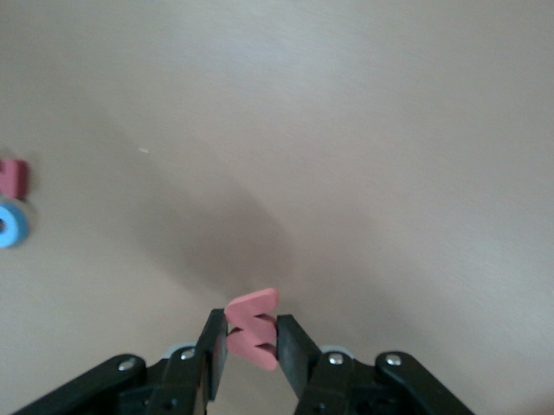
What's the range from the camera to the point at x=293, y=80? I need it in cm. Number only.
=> 17.5
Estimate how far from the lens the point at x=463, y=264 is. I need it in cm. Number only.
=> 18.4
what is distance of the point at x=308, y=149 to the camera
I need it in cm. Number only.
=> 17.9
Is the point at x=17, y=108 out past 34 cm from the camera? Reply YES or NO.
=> NO
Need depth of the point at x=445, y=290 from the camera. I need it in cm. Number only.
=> 18.7
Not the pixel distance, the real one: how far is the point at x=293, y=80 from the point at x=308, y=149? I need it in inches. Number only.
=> 1.4
